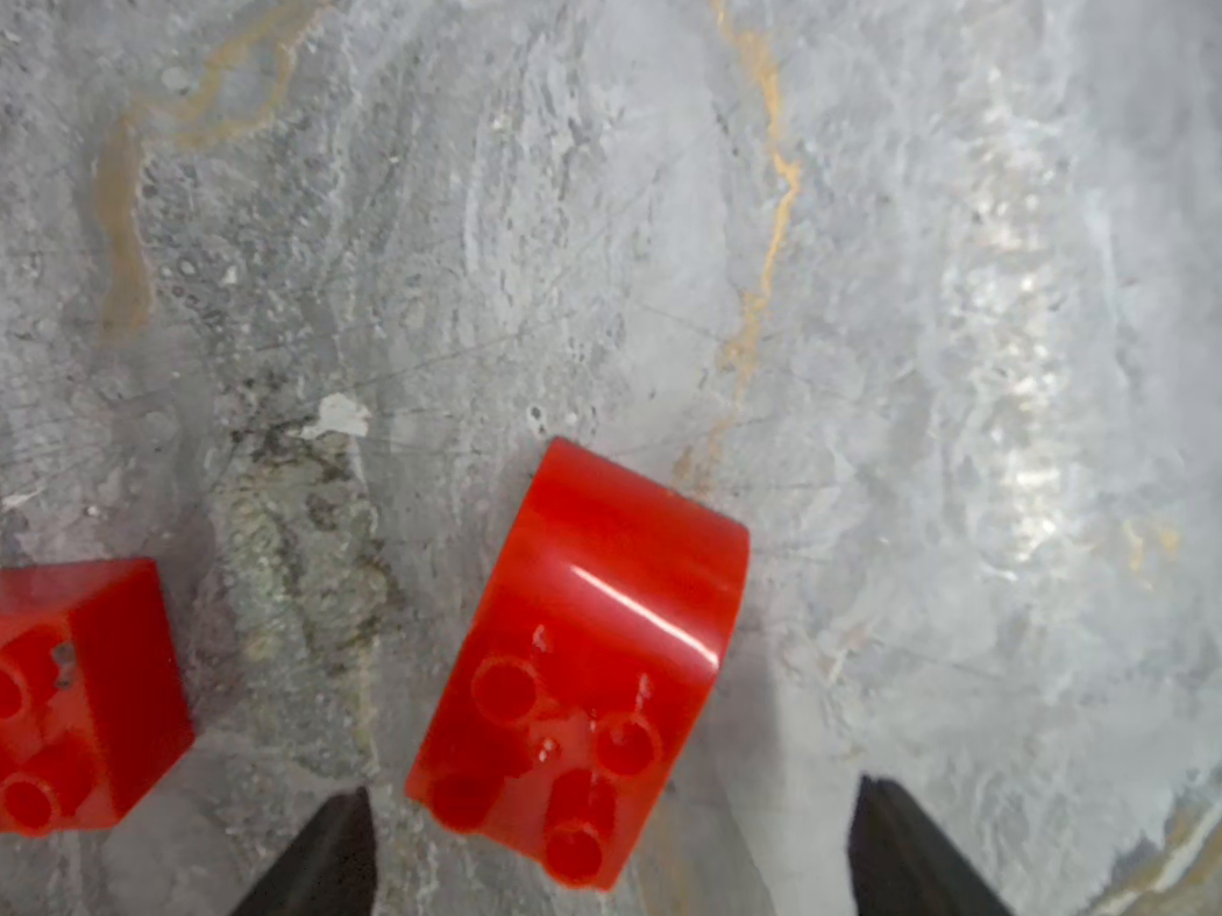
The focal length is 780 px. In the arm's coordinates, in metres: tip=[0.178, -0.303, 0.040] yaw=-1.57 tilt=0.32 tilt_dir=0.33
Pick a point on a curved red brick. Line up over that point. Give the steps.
Curved red brick: at (581, 667)
Going straight down, the gripper lands at: (614, 821)
Offset right in the picture ~ -0.004 m
Offset up in the picture ~ 0.020 m
Picture right, in the arm's axes = (cos(yaw), sin(yaw)) = (cos(-1.57), sin(-1.57)) = (0.001, -1.000)
Picture up, in the arm's axes = (-sin(yaw), cos(yaw)) = (1.000, 0.001)
Move = offset right * picture right + offset up * picture up = -0.004 * (0.001, -1.000) + 0.020 * (1.000, 0.001) = (0.020, 0.004) m
Goal = tip + move = (0.178, -0.303) + (0.020, 0.004) = (0.198, -0.299) m
Distance to move = sqrt(0.020**2 + 0.004**2) = 0.02040 m
Lined up to begin with (within 0.02 m)? 0.02040 >= 0.02, so no
